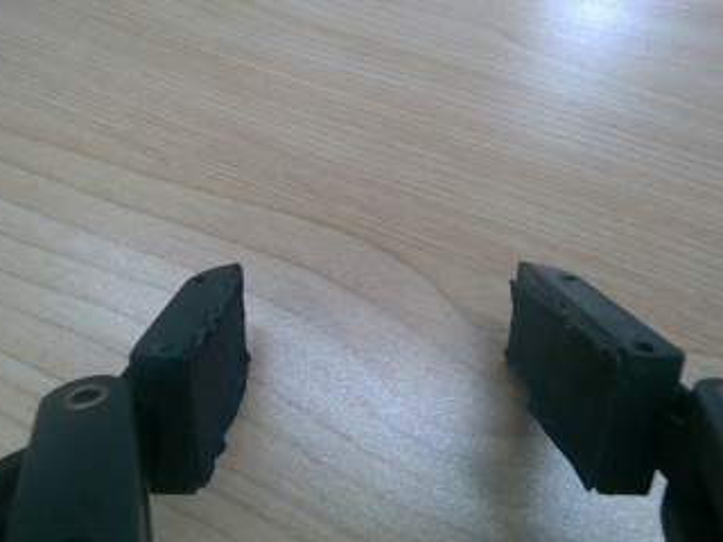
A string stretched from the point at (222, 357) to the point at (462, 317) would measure 6.5 centimetres.
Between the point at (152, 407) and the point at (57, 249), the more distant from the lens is the point at (57, 249).
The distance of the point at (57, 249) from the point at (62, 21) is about 10.8 centimetres.
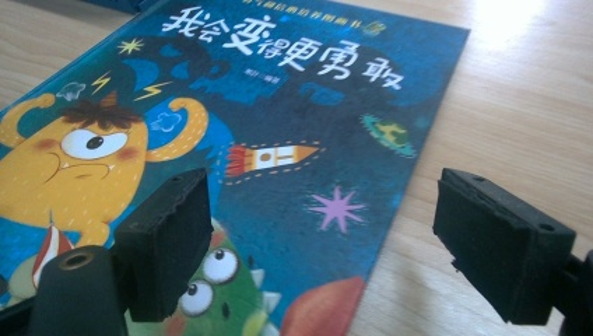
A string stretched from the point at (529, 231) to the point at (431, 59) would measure 14.4 centimetres.
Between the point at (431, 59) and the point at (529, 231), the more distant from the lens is the point at (431, 59).
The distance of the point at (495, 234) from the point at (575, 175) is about 11.2 centimetres.
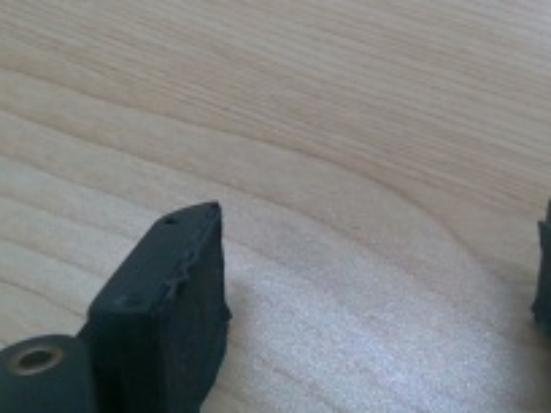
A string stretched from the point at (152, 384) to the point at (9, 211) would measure 8.4 centimetres.
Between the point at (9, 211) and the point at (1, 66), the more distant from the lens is the point at (1, 66).
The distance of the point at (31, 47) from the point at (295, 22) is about 7.1 centimetres.
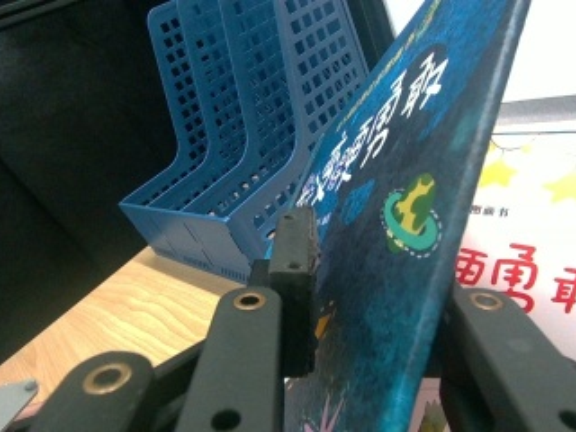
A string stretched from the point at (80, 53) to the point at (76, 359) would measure 109.4 centimetres.
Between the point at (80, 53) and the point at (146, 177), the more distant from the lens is the point at (146, 177).
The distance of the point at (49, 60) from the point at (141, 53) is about 27.2 centimetres.
